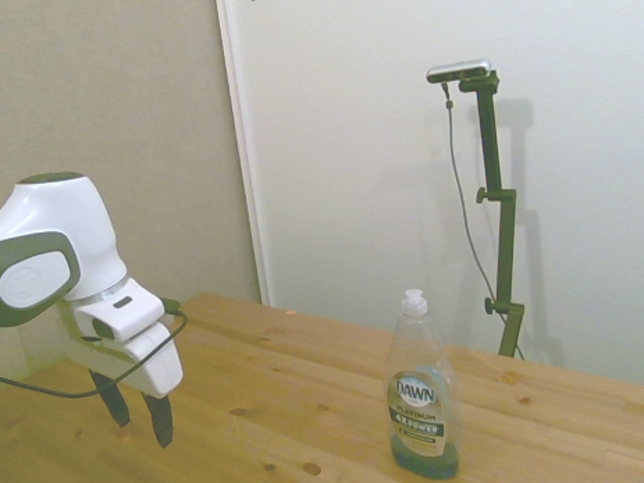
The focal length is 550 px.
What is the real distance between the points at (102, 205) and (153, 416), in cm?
25.7
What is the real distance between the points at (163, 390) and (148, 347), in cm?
5.3
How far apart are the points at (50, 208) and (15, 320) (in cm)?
11.5
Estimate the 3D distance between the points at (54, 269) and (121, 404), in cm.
26.7
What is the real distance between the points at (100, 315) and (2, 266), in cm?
12.0
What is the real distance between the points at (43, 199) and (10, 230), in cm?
4.5
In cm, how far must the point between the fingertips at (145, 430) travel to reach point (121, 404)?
4.9
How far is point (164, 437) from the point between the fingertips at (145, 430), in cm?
5.0
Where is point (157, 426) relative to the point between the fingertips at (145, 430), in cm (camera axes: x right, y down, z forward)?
2.8, -2.4, -5.2
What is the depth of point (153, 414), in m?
0.643
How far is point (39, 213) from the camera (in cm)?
54.6
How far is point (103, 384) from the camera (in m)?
0.702
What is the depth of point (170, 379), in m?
0.602
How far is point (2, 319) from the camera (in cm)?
51.4
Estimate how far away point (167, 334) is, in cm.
60.5
